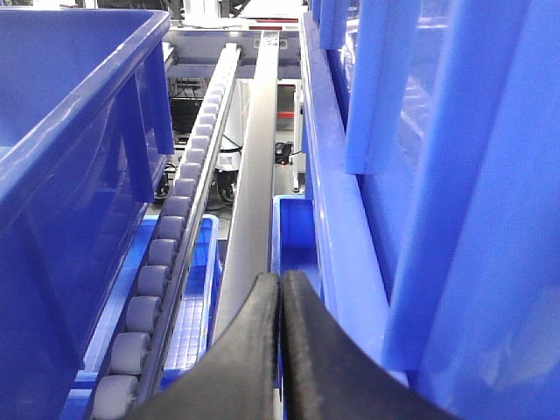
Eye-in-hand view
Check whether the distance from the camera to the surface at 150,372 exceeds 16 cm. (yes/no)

yes

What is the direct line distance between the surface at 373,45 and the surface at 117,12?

Around 37.6 cm.

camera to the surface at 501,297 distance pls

The surface at 501,297 sits about 7.7 cm away.

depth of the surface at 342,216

About 19.7 cm.

